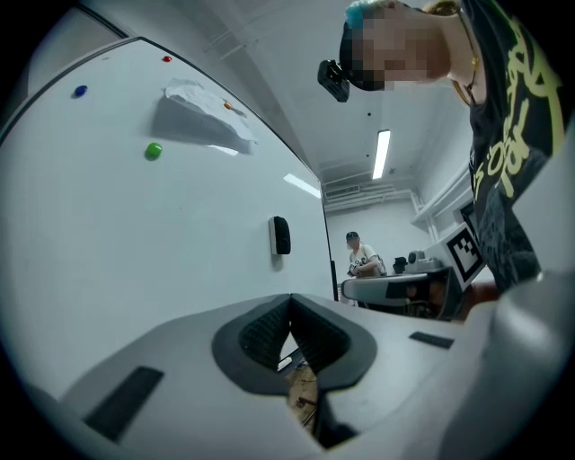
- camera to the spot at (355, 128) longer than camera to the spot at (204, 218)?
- yes
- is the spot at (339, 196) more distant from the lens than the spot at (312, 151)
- yes
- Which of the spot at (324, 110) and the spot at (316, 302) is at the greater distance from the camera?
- The more distant is the spot at (324, 110).
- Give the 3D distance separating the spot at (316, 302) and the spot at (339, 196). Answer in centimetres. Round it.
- 408 centimetres or so.
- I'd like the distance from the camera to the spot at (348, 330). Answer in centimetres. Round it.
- It's 5 centimetres away.
